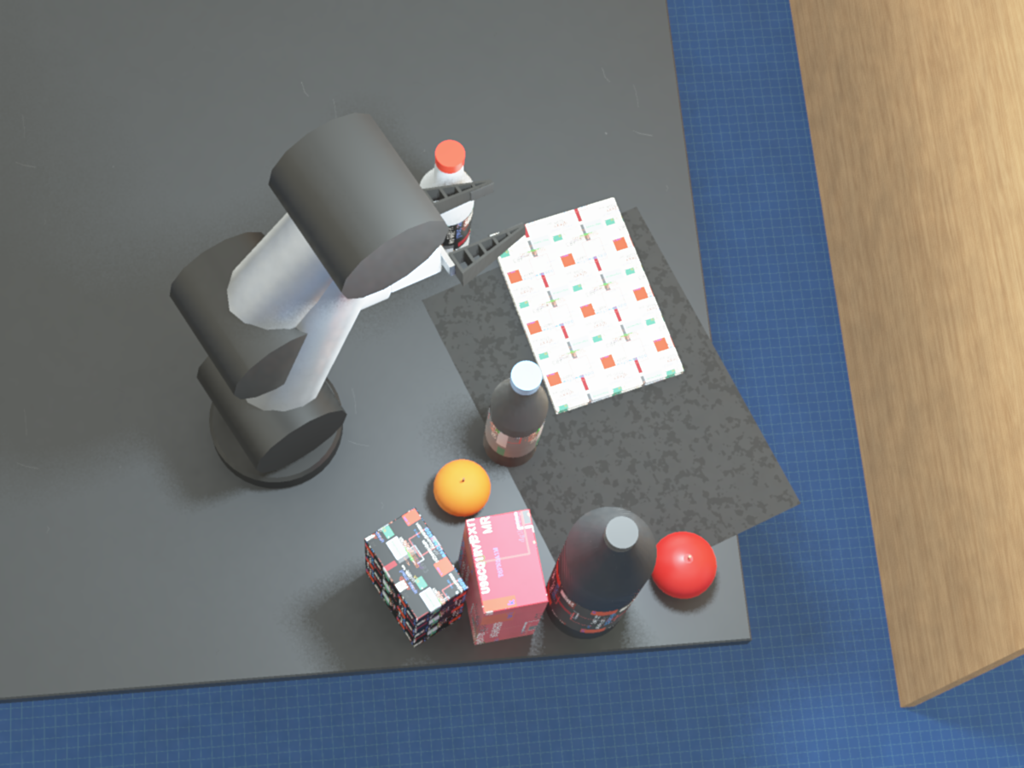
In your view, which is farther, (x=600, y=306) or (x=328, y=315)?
(x=600, y=306)

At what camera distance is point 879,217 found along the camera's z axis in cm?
252.1

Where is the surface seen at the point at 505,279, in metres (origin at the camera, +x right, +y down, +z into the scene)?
(-0.007, -0.119, 2.006)

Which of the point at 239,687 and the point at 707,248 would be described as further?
the point at 707,248

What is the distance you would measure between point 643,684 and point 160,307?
980mm

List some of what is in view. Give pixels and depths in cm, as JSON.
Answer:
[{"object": "bottle", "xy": [600, 572], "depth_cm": 164.4}]

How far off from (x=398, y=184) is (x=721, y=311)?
1.33m

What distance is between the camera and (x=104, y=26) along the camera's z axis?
207.2cm

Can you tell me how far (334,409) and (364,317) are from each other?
0.21 metres

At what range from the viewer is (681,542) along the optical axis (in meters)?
1.86

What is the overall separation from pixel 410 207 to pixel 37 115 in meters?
0.74

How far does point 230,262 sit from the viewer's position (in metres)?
1.64

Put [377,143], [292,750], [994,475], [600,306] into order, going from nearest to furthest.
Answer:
1. [377,143]
2. [600,306]
3. [994,475]
4. [292,750]

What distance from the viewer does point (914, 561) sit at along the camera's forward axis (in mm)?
2463

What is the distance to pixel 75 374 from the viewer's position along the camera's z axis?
1936mm

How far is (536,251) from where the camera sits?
2010 millimetres

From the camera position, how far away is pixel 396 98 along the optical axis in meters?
2.07

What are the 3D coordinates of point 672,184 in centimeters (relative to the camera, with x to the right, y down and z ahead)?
(18.9, -23.4, 206.0)
